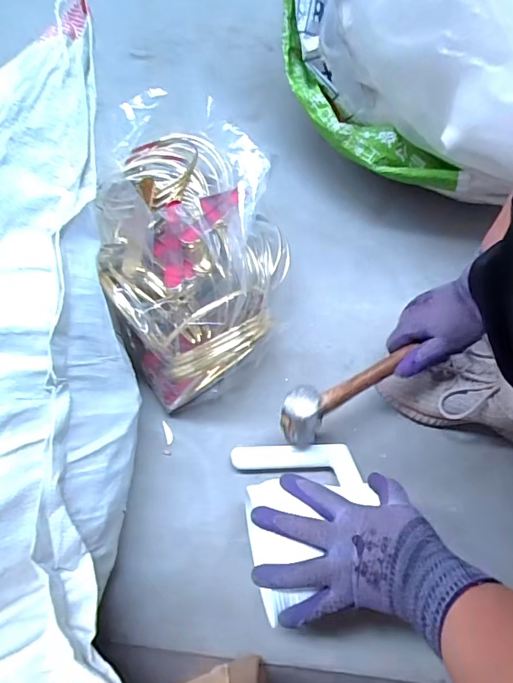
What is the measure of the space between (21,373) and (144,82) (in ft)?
2.15

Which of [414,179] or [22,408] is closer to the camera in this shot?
[22,408]

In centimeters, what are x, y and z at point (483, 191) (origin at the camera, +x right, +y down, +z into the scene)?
(30.0, -19.8, 60.4)

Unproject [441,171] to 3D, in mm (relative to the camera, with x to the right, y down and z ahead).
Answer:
(243, -223, 600)

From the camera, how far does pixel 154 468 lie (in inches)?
22.76

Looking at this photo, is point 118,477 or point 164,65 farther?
point 164,65

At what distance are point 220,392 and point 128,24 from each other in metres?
0.73

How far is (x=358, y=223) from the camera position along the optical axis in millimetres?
704

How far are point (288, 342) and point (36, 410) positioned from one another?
34.0cm

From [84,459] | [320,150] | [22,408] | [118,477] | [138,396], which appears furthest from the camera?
[320,150]

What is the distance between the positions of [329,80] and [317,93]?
0.110 ft

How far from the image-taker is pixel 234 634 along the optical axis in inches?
20.42

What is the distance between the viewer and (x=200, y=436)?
0.59 meters

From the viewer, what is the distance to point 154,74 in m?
0.81

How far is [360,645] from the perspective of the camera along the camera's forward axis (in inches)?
20.73

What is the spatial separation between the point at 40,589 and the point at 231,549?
0.23 meters

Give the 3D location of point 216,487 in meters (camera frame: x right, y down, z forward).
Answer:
(-0.050, 0.185, 0.577)

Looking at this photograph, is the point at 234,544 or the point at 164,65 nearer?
the point at 234,544

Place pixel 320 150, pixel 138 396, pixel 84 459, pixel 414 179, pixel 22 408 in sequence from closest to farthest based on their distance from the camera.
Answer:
pixel 22 408
pixel 84 459
pixel 138 396
pixel 414 179
pixel 320 150

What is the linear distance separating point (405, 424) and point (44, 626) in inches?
17.59

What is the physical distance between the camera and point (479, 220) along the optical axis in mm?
703

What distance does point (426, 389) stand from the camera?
1.855 feet

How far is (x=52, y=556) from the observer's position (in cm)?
38.9
